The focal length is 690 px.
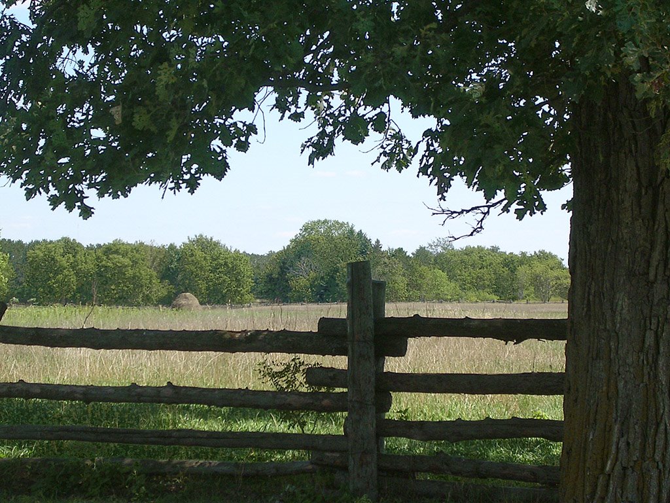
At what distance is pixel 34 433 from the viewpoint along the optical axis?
5.81 metres

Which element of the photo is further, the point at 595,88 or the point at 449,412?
the point at 449,412

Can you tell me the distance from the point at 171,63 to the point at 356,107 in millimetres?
1728

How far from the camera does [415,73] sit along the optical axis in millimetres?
3453

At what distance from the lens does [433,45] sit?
3477 millimetres

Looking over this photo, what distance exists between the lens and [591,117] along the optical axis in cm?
394

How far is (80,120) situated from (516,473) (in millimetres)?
3957

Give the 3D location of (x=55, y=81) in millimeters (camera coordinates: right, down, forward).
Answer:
(-1493, -906, 3695)

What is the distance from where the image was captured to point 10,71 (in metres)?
4.19

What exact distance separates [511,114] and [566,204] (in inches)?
67.6

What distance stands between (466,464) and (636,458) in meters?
1.78

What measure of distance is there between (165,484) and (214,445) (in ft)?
1.60

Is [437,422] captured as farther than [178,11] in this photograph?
Yes

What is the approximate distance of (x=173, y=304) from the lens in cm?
4322

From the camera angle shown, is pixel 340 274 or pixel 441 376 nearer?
pixel 441 376

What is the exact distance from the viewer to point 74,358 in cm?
933

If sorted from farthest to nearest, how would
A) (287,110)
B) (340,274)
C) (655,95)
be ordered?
(340,274) → (287,110) → (655,95)

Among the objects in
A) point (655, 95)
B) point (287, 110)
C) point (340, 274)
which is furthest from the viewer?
point (340, 274)

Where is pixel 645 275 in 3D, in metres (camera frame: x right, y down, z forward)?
(1.67, 0.13, 3.72)

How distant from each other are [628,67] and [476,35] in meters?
0.77

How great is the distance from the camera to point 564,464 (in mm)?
4090

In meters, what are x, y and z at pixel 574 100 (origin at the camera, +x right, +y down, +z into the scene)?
(1.11, -0.70, 3.22)

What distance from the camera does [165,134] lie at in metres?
3.54
